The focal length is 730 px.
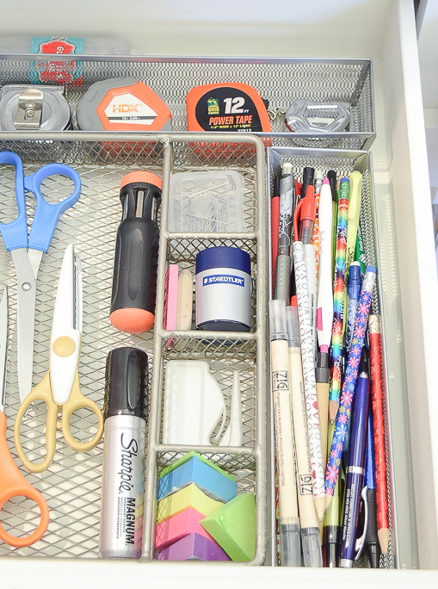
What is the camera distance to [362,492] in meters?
0.59

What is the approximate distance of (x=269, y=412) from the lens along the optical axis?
23.1 inches

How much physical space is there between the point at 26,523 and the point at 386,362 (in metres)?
0.32

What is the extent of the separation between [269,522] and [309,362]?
13cm

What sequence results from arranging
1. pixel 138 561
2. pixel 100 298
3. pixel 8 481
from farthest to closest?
pixel 100 298 → pixel 8 481 → pixel 138 561

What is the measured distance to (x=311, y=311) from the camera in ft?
2.12

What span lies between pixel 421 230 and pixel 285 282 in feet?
0.43

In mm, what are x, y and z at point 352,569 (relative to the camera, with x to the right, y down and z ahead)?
(84, 175, 467)

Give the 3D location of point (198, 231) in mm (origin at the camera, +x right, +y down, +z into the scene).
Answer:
(-20, -61, 701)

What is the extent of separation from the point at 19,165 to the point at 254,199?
23cm

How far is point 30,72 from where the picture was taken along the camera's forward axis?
2.47 feet

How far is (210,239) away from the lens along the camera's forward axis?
0.67 m

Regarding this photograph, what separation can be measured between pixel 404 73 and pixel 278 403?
0.33 metres

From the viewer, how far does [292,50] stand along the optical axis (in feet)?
2.60

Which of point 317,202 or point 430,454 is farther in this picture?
point 317,202

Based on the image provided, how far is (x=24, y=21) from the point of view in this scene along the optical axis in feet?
2.48

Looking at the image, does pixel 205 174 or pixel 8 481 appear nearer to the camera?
pixel 8 481

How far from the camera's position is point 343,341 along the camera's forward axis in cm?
66

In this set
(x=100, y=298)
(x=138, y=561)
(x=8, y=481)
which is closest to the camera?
(x=138, y=561)

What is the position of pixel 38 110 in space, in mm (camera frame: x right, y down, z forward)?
(-185, -188, 738)

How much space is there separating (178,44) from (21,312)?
13.6 inches

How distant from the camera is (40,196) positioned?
27.5 inches

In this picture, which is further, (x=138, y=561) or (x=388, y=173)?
(x=388, y=173)
